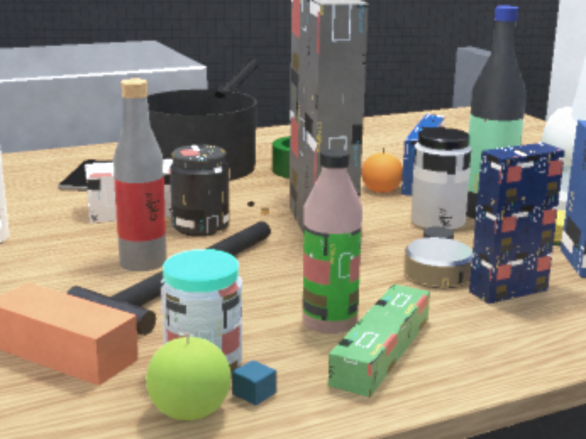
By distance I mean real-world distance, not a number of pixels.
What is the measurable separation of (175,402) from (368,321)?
0.748 feet

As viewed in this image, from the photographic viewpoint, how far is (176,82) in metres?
2.385

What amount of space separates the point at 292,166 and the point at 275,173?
0.655ft

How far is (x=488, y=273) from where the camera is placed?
0.969 metres

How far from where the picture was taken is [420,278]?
40.13 inches

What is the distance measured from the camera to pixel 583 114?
1.212m

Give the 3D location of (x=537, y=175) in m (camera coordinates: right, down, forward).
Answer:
(0.274, -0.049, 0.948)

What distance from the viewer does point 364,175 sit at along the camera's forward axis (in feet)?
4.370

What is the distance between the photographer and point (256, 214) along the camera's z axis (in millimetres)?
1251

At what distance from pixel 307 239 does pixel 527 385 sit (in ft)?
0.857

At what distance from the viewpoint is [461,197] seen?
117.8 centimetres

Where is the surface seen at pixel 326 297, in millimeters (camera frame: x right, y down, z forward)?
(35, 82, 895)

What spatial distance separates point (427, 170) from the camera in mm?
1164

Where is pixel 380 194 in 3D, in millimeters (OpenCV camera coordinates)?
(138, -40, 1345)

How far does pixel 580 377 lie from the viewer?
832 mm
